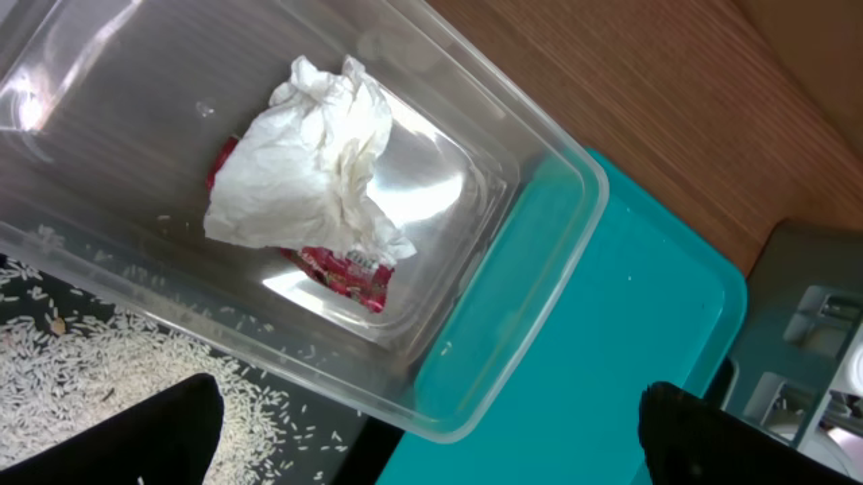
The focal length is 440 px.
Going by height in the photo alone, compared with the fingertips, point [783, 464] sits lower.
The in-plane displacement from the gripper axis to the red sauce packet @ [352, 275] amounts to 5.1 centimeters left and 6.7 centimeters down.
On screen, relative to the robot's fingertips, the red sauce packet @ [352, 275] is higher.
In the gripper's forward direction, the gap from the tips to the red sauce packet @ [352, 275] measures 16.7 centimeters.
